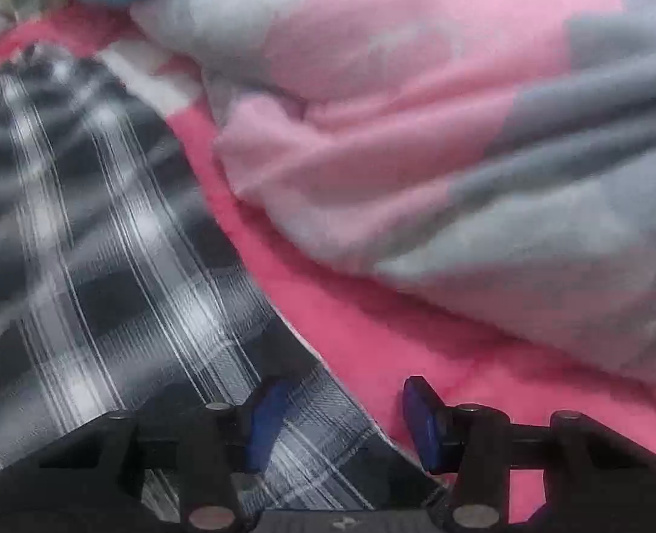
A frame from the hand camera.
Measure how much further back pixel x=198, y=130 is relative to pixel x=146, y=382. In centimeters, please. approximately 12 centimeters
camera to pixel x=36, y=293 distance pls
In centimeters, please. approximately 18 centimeters
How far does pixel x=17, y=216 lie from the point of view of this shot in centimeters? approximately 21 centimeters
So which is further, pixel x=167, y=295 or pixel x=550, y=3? pixel x=167, y=295
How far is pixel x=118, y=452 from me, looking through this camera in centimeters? approximately 7 centimeters
